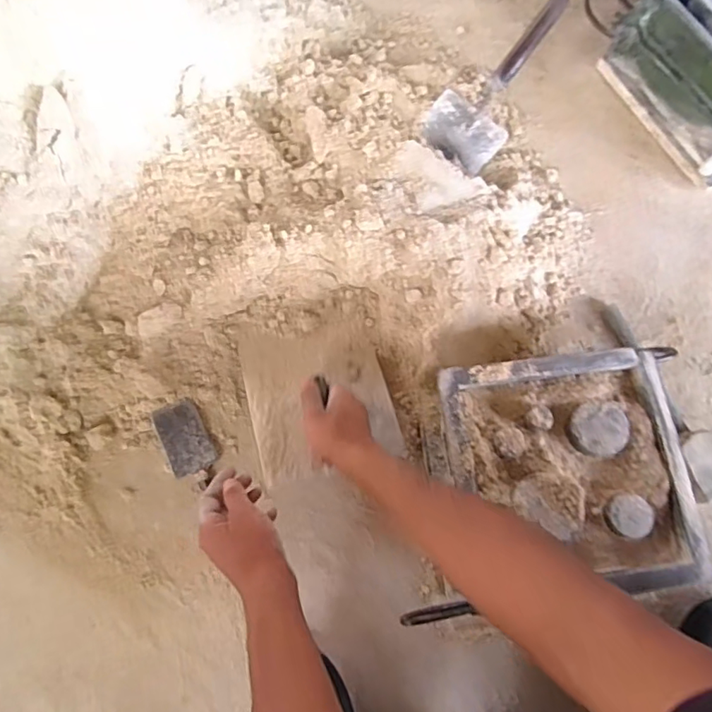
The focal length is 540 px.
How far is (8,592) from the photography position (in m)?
0.609

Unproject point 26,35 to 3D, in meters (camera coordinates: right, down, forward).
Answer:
(-0.331, -0.321, 0.545)

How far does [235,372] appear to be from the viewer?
0.671 m

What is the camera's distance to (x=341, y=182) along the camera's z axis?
0.700 meters

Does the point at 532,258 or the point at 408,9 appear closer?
the point at 532,258

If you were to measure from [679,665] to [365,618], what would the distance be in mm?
394

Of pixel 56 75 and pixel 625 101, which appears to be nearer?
pixel 56 75

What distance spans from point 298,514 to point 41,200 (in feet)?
1.504

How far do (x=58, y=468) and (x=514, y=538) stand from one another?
529mm

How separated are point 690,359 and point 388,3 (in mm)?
699

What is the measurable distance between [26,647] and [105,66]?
0.665 metres

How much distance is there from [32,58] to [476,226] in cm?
50.7

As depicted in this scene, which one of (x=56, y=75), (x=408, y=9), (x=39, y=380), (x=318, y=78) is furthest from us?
(x=408, y=9)

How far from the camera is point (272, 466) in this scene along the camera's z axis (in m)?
0.616

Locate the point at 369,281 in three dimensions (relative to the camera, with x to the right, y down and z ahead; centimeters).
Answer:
(1.6, -9.2, 67.0)

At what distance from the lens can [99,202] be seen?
25.33 inches

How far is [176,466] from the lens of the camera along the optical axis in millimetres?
635

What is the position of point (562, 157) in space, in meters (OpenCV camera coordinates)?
(0.293, -0.281, 0.777)

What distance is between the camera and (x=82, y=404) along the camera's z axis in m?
0.649

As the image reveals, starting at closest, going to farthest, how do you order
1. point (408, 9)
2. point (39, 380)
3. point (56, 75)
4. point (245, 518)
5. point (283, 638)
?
point (283, 638)
point (245, 518)
point (56, 75)
point (39, 380)
point (408, 9)

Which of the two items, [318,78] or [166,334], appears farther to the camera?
[318,78]

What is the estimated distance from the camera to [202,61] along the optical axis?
68.3 cm

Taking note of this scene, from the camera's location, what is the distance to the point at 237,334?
68.1 cm
